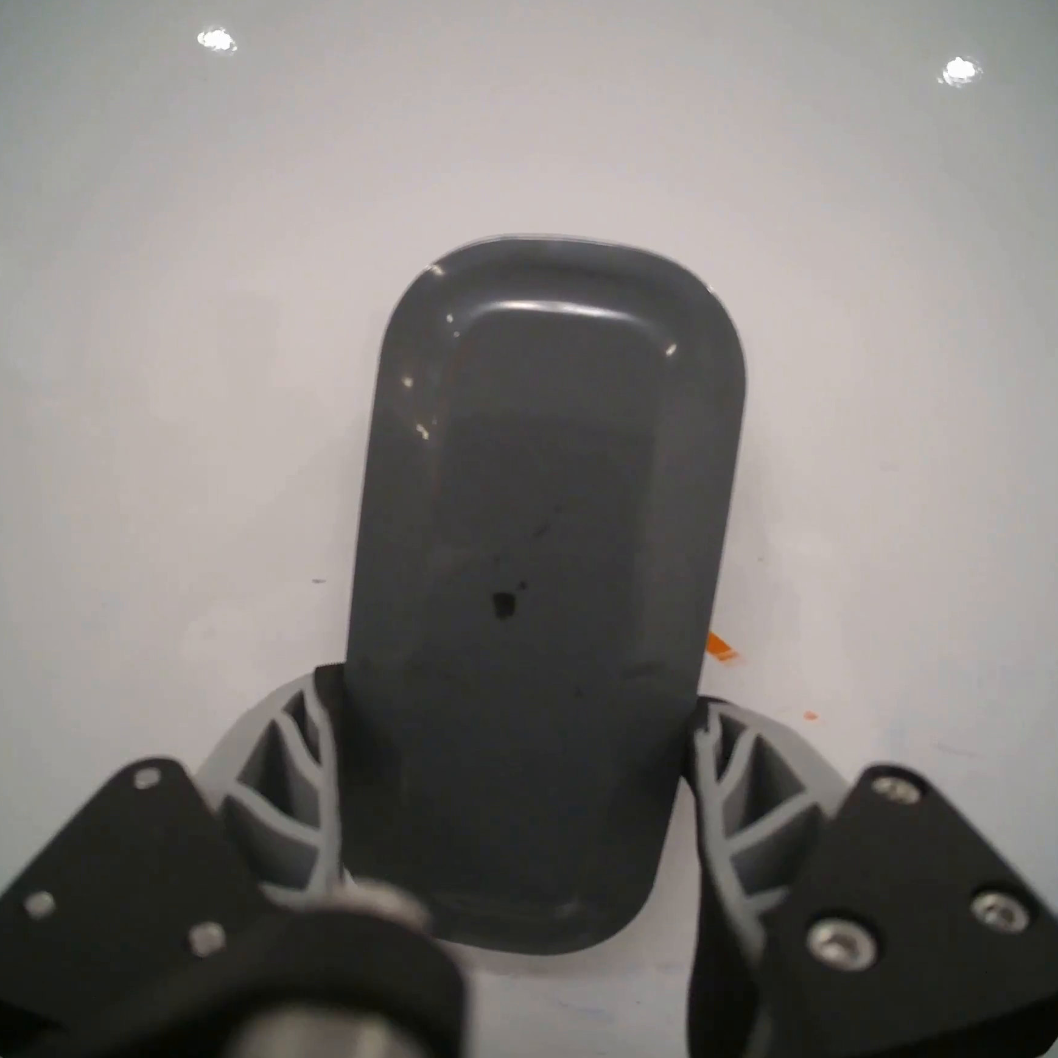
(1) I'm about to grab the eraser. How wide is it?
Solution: 0.060 m
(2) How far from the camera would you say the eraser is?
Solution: 0.094 m
